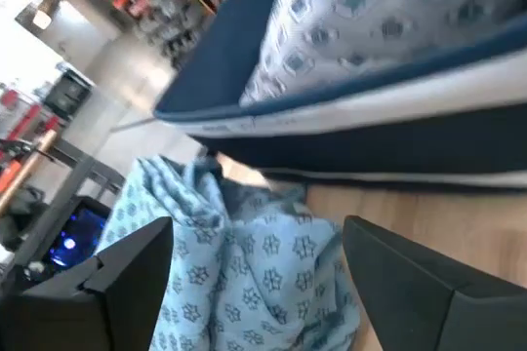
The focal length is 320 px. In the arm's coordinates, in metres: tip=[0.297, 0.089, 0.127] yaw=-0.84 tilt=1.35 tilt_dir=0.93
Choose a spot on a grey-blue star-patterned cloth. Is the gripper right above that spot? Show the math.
Grey-blue star-patterned cloth: pixel (259, 296)
Going straight down, the gripper lands: below the picture
Offset right in the picture ≈ -0.035 m
Offset up in the picture ≈ 0.013 m
Picture right, in the arm's axes = (cos(yaw), sin(yaw)) = (cos(-0.84), sin(-0.84)) = (0.667, -0.745)
Picture up, in the arm's axes = (-sin(yaw), cos(yaw)) = (0.745, 0.667)
Move = offset right × picture right + offset up × picture up = -0.035 × (0.667, -0.745) + 0.013 × (0.745, 0.667) = (-0.014, 0.035) m
Target = tip + move = (0.297, 0.089) + (-0.014, 0.035) = (0.283, 0.124) m
Length of the move = √((-0.014)² + 0.035²) = 0.038 m
Lined up (within 0.02 m)? 0.038 ≥ 0.02, so no
